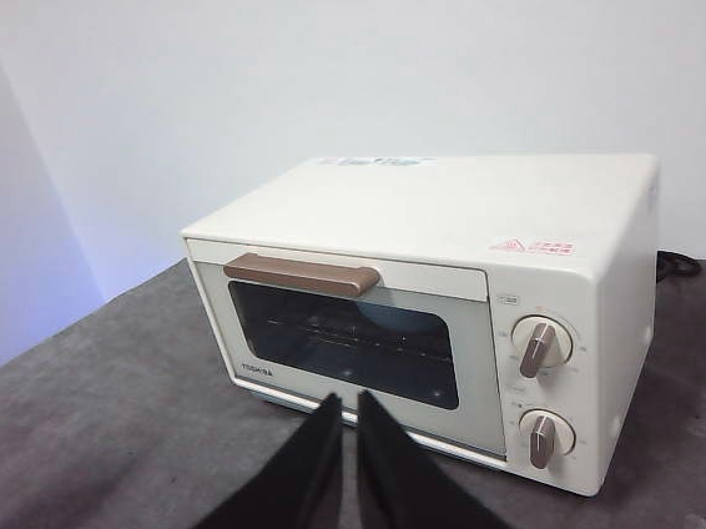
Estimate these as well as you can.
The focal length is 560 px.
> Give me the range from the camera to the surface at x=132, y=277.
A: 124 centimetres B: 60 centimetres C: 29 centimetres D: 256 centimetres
A
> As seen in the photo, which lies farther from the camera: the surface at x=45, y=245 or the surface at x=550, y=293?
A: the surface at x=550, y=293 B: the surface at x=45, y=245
B
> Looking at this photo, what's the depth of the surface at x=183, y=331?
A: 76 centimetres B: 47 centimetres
A
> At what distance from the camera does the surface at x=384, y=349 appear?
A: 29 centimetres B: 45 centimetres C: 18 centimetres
B
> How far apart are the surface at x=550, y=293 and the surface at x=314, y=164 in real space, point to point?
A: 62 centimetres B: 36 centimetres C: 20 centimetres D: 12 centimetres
B
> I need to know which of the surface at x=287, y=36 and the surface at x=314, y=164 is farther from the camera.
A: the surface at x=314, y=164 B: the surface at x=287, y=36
B
